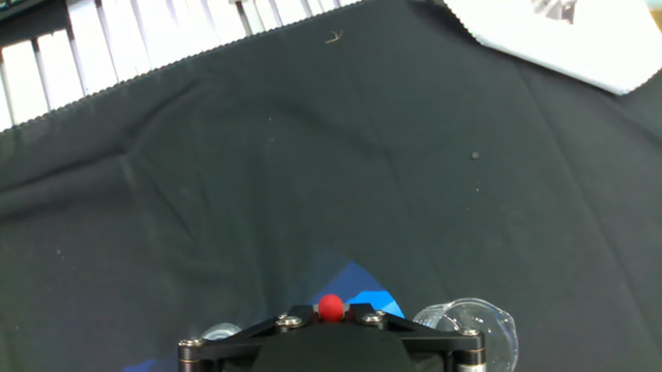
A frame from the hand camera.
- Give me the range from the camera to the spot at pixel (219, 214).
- 20 in.
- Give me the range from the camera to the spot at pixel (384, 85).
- 23 in.
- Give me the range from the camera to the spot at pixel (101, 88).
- 21 in.
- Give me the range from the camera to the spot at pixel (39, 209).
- 19 in.
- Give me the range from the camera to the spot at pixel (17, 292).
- 19 in.
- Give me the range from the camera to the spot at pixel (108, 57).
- 22 in.
